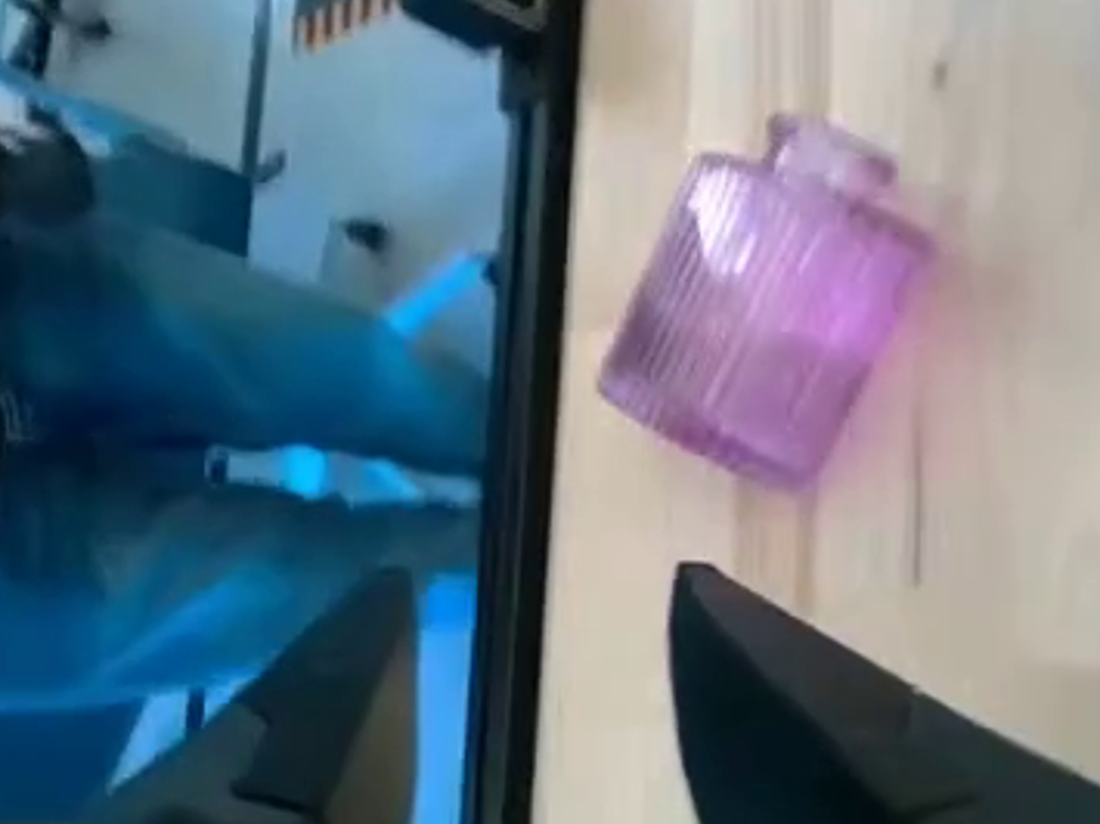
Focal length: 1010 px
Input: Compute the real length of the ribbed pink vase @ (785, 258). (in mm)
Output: around 91 mm
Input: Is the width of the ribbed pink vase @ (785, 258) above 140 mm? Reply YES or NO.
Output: NO
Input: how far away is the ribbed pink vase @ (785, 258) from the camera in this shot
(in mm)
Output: around 246 mm
